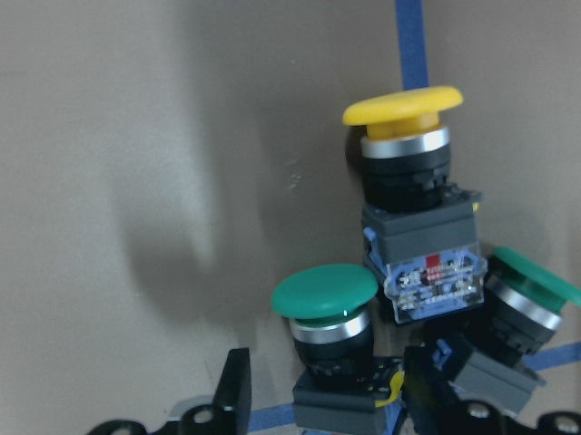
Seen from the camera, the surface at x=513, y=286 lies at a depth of 158 mm.
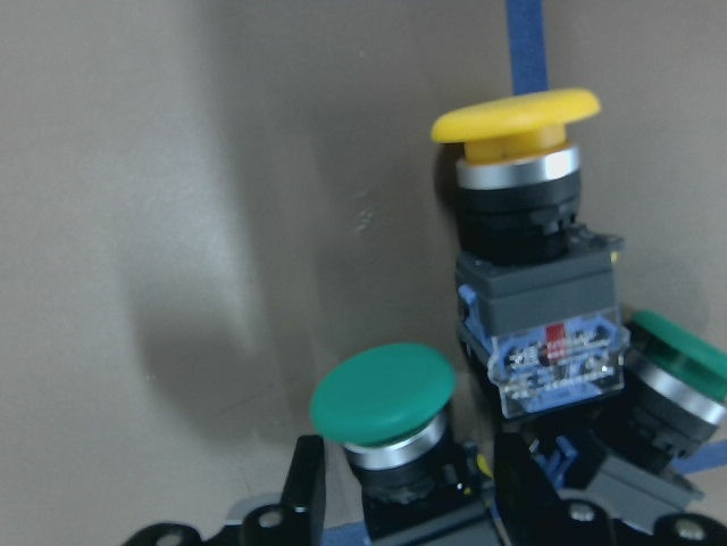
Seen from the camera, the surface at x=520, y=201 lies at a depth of 122 mm.
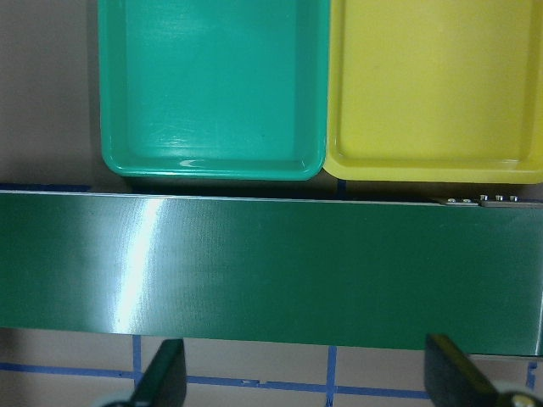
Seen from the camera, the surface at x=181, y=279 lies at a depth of 412 mm.
